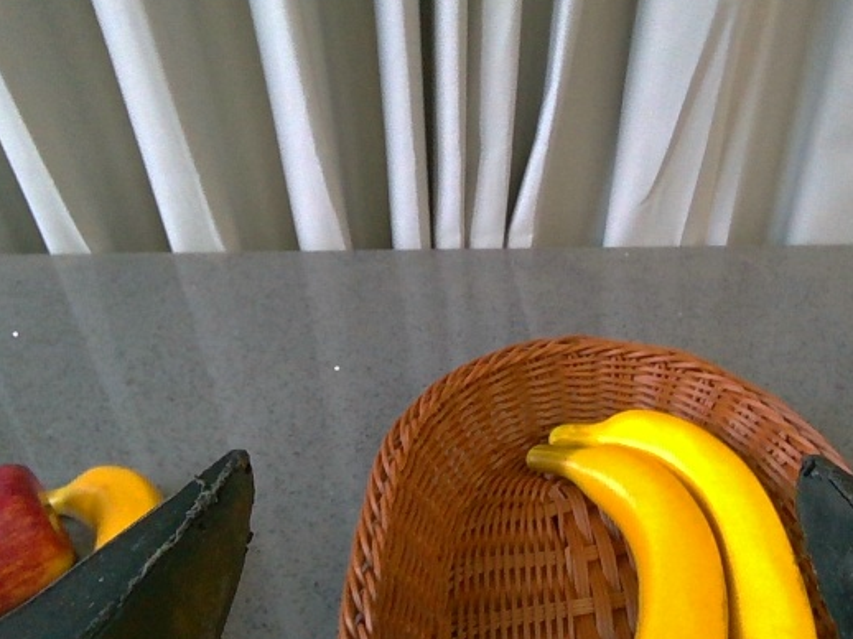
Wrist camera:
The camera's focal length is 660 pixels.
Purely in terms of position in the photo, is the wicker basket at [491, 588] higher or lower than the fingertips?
The wicker basket at [491, 588] is lower in the photo.
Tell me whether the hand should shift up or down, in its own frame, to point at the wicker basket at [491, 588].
It's down in the gripper's frame.
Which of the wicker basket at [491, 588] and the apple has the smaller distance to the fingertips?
Closer one's the wicker basket.
